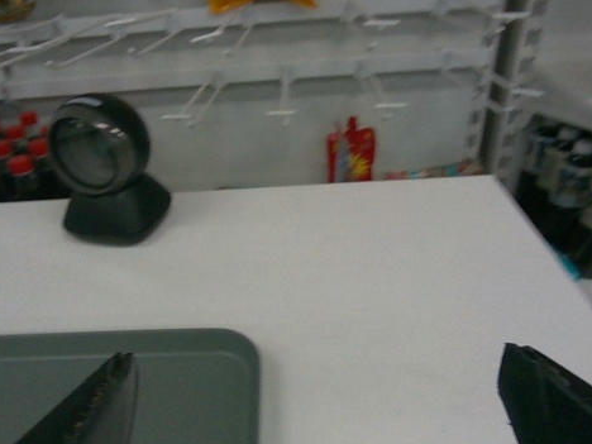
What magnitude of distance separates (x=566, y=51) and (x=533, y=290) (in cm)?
72.5

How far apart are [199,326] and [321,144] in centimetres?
69.0

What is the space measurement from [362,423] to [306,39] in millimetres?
757

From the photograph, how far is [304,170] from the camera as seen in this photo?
104.8 centimetres

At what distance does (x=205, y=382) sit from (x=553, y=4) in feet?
3.02

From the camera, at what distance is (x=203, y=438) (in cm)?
29.8

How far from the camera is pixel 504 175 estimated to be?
3.580 ft

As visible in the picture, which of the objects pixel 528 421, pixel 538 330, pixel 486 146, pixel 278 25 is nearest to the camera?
pixel 528 421

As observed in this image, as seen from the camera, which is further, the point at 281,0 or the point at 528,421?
the point at 281,0

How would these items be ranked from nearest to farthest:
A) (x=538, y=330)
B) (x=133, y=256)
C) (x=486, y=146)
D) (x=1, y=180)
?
(x=538, y=330) < (x=133, y=256) < (x=1, y=180) < (x=486, y=146)

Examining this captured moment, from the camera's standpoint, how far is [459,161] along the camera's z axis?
3.524ft

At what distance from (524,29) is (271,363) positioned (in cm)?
85.3

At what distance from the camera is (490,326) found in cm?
38.1

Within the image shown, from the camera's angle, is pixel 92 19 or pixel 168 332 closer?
pixel 168 332

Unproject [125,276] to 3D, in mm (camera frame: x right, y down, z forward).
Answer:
(-153, 49, 446)

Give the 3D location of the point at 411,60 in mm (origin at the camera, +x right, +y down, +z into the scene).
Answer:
(209, -293, 948)

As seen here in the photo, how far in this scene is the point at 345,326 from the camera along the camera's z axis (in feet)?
1.26

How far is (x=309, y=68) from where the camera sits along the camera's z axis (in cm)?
94.1

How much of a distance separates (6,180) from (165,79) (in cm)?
33.9

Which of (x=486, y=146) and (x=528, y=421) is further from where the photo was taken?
(x=486, y=146)

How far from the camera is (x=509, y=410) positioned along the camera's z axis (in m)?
0.10

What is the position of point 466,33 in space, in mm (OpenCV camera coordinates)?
(302, -336, 938)

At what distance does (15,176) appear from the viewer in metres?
0.74
